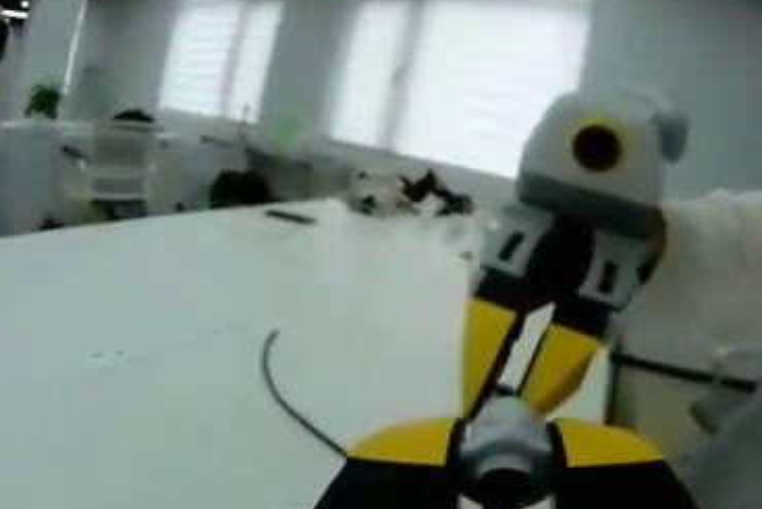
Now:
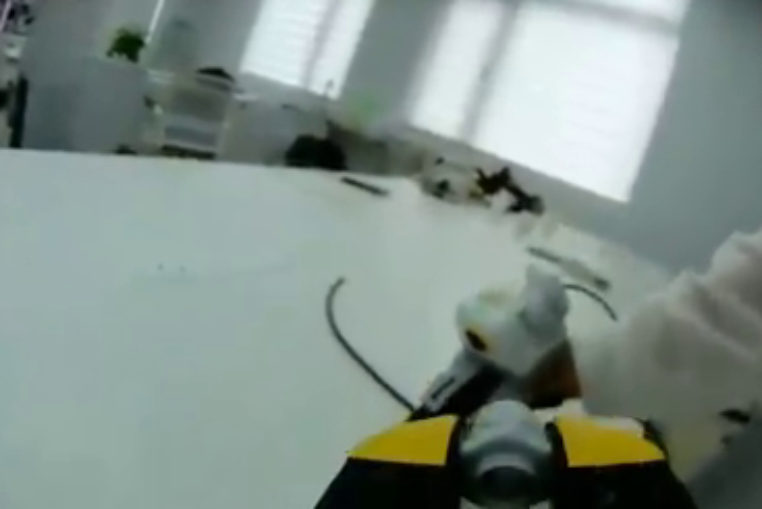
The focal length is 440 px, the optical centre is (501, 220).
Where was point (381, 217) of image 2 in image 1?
[309, 248]
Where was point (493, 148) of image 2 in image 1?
[415, 151]
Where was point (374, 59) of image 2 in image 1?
[287, 77]
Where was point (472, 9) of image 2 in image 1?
[378, 12]
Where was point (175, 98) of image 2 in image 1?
[98, 149]
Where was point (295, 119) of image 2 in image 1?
[216, 152]
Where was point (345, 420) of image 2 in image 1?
[299, 487]
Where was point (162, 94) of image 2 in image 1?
[85, 146]
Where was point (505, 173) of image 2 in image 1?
[430, 176]
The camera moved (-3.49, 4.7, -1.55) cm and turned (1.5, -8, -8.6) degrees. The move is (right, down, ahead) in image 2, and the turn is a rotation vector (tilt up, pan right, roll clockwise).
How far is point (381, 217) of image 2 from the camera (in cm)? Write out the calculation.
Match in image 1: (309, 248)
Lens distortion: too large to triangulate
Estimated depth ≈ 115.5 cm
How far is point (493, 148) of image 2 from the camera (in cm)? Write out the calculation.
Match in image 1: (415, 151)
Lens distortion: small
Corrected for the turn = (415, 151) rotated by (-1.5, 8, 8.6) degrees = (488, 156)
Disparity in y = 156 - 148 = 8 px, too small to triangulate
Estimated depth ≈ 275.8 cm
